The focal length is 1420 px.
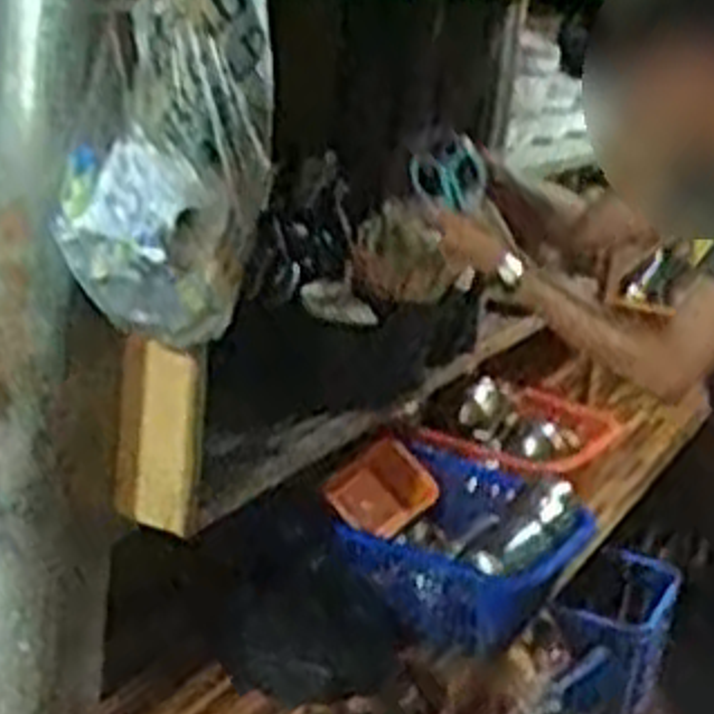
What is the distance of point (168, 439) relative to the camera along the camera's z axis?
1.552 m

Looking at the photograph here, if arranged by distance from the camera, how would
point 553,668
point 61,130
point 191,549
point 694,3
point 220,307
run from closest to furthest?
point 61,130
point 220,307
point 694,3
point 191,549
point 553,668

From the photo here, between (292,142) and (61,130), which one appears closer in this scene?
(61,130)

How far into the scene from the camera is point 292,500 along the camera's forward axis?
2.055 m

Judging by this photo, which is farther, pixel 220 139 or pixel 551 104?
pixel 551 104

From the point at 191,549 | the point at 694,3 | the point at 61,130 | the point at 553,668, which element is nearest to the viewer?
the point at 61,130

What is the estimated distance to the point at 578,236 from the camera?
2543 millimetres

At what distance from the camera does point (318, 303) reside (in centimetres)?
201.0

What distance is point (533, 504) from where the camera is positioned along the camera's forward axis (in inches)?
83.16

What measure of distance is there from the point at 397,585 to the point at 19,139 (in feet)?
3.249

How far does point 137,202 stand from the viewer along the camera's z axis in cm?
128.8

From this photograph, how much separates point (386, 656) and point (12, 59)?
1.066 m

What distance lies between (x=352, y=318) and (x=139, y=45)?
0.742m

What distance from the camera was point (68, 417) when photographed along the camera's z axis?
1.452 metres

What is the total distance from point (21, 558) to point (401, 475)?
2.685ft

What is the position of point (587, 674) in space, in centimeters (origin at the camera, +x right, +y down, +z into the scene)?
(42.0, 57.9, 259.0)

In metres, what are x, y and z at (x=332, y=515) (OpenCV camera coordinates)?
(-0.036, 0.229, 2.042)

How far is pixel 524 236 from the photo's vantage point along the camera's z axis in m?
2.340

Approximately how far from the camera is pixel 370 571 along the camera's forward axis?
6.705ft

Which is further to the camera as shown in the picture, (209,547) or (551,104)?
(551,104)

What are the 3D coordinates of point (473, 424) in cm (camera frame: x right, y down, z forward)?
(20.5, 11.8, 250.6)

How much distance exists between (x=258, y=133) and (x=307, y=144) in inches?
25.76

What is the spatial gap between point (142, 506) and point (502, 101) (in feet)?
3.282
